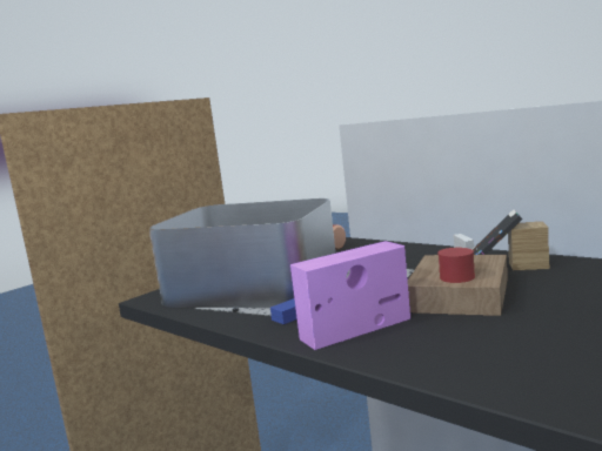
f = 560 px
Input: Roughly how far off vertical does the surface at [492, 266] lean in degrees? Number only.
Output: 90
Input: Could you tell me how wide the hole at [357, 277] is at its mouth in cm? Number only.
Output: 3
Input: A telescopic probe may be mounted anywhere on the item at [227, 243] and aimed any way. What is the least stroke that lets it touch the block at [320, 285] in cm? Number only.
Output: 11
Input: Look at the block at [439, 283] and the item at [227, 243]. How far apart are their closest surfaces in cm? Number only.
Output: 15
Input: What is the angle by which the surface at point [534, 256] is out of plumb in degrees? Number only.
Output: 0
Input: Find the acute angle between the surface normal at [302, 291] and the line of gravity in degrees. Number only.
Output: 89
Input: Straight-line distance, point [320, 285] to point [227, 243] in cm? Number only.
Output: 23
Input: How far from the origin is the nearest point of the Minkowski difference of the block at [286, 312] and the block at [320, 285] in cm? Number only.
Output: 6
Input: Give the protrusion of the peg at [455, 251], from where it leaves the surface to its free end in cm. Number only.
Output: 4
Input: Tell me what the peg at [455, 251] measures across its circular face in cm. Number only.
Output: 5
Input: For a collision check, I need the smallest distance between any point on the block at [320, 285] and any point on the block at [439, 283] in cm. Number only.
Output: 1
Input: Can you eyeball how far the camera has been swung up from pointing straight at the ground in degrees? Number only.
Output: 79
